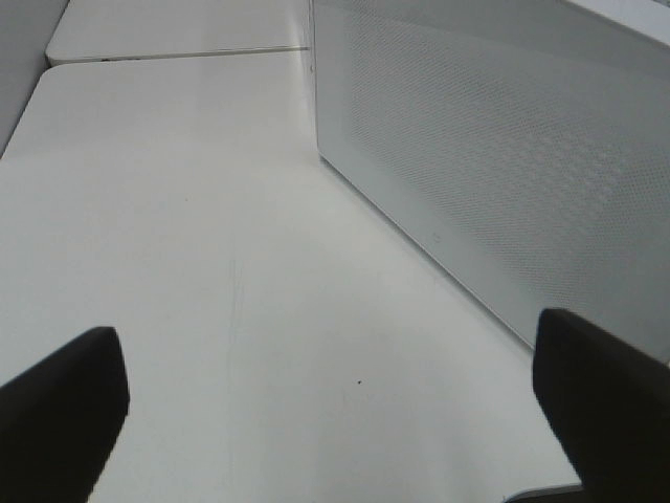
(1) How far does the surface at (72,95) lie from the point of view of this shot? (Unit: centimeters) Answer in JSON.
Solution: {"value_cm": 64.1}
(2) Which one is closer up, the surface at (64,119) or the surface at (531,58)? Answer in JSON.
Solution: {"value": "surface at (531,58)"}
(3) In this picture, how far from the camera is the surface at (22,48)? (Unit: centimeters) Answer in JSON.
Solution: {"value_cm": 64.4}
(4) Report the depth value at the surface at (147,257). (Unit: centimeters) Answer in JSON.
Solution: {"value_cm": 46.9}
(5) Quick one: the surface at (246,280) nearer the lens than the surface at (545,359)? Answer in JSON.
Solution: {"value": false}
(6) If you measured straight from the surface at (545,359) to the surface at (531,58) with a ruler, what would you get? (Unit: centimeters) Answer in JSON.
Solution: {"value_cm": 21.0}
